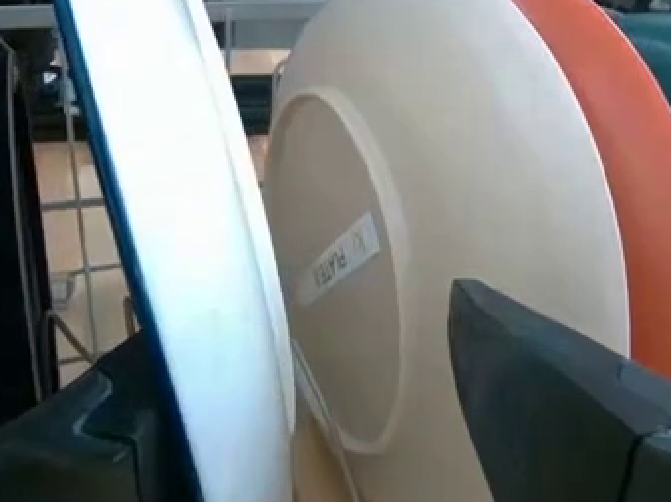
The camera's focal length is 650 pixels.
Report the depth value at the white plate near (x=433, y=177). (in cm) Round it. 16
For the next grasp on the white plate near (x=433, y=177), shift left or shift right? right
